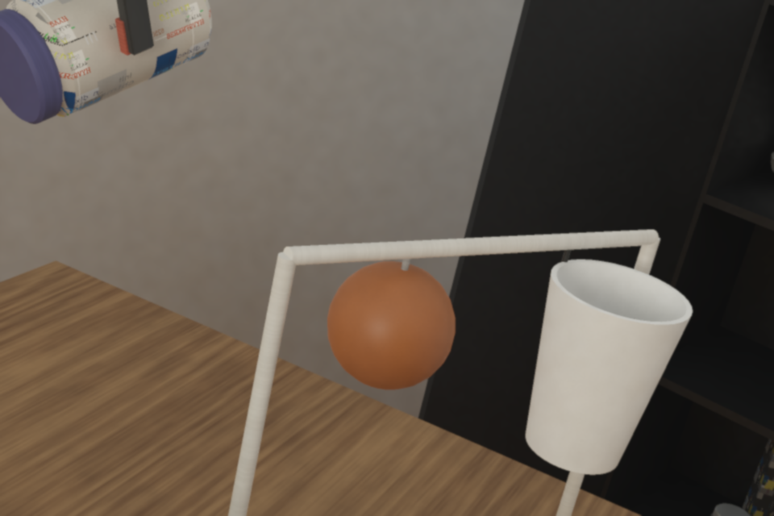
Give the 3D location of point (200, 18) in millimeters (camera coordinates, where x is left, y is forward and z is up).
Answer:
(111, 709, 143)

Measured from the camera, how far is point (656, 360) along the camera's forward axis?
2.048 ft

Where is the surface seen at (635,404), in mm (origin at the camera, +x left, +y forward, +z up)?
(-133, 637, -78)

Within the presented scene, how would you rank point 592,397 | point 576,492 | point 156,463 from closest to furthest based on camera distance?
point 592,397 → point 576,492 → point 156,463

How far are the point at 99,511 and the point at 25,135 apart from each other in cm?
181.6

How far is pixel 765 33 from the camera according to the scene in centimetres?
178.9

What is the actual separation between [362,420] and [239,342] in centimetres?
16.4

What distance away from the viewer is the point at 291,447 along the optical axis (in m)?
1.016

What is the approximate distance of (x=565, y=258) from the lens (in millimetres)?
662

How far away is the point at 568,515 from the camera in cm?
76.6

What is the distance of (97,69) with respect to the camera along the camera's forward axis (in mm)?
670

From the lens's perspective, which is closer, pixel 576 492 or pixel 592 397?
pixel 592 397

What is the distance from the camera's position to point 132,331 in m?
1.145

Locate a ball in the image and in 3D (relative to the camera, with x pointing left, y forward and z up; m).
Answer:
(391, 325), at (-0.002, 0.582, -0.033)

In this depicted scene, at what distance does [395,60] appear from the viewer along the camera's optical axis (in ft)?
8.478

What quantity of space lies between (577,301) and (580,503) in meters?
0.463

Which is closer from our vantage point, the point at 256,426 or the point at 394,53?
the point at 256,426

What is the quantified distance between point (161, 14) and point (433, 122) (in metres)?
1.982

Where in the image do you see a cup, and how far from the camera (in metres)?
(599, 361), 0.620 metres
